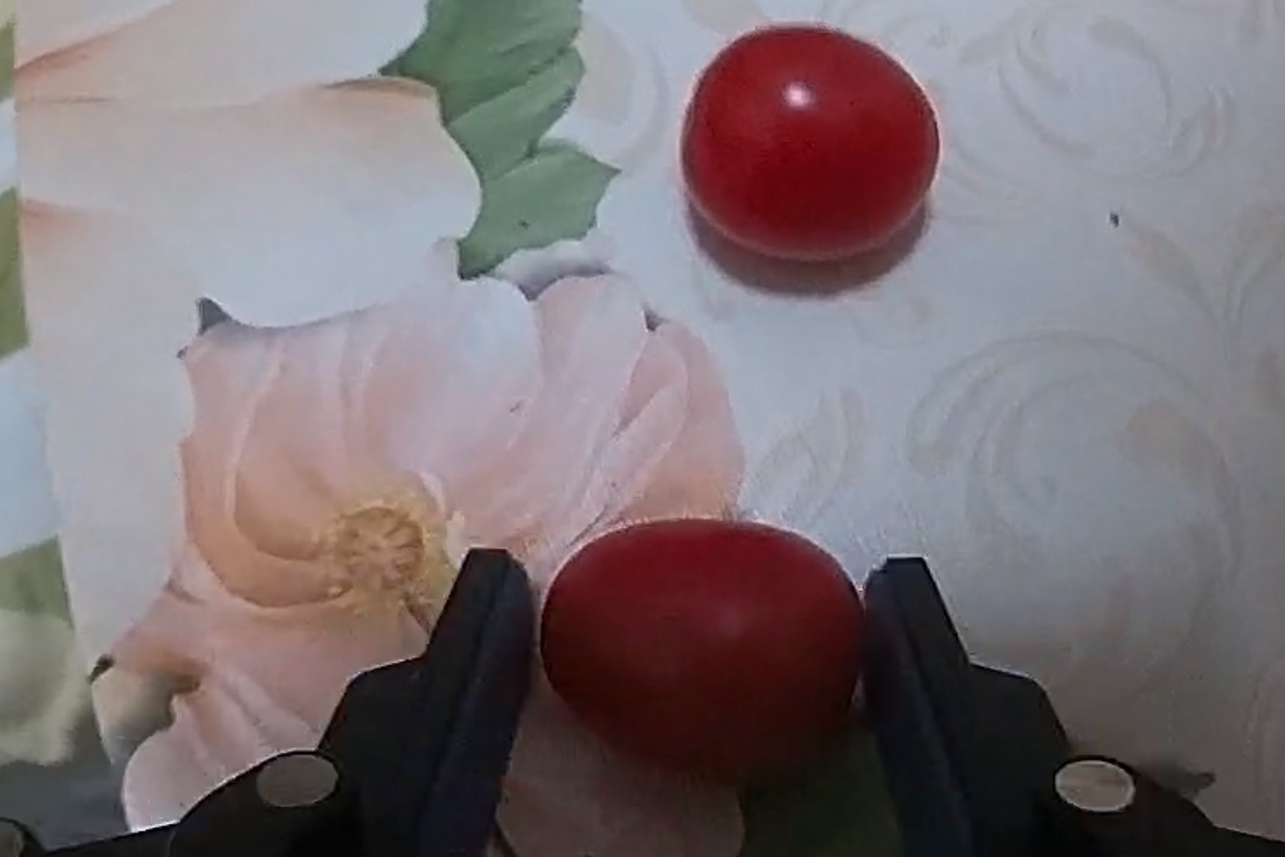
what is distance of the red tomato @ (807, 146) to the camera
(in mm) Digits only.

126

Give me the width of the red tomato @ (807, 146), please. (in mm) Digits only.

33

